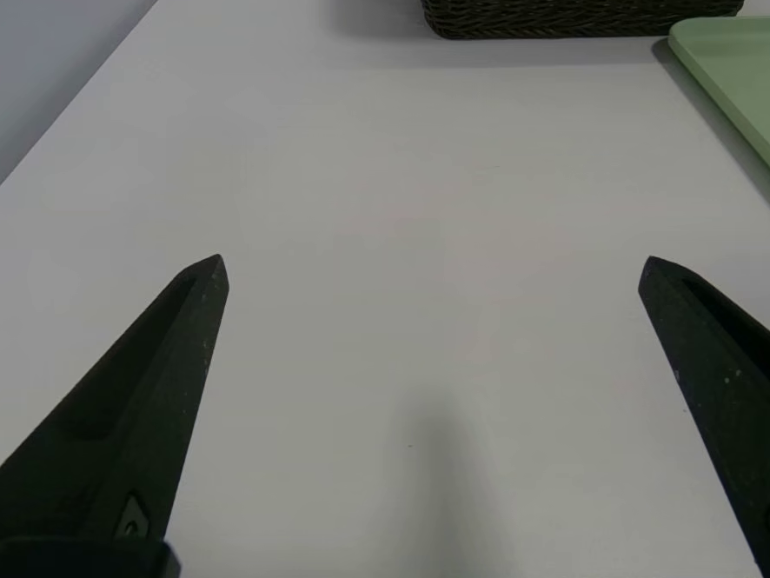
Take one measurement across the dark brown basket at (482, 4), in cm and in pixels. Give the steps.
True size ≈ 23.7 cm
Edge pixels: (423, 4), (741, 4)
Apparent size = 741 - 423 = 318 px
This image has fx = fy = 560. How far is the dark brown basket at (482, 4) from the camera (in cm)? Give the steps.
Depth = focal length · true size / apparent size = 560 · 23.7 / 318 = 41.7 cm
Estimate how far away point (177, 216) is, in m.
0.286
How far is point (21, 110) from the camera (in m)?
0.362
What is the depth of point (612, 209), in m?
0.279
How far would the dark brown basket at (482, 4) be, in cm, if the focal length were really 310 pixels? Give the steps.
Depth = focal length · true size / apparent size = 310 · 23.7 / 318 = 23.1 cm
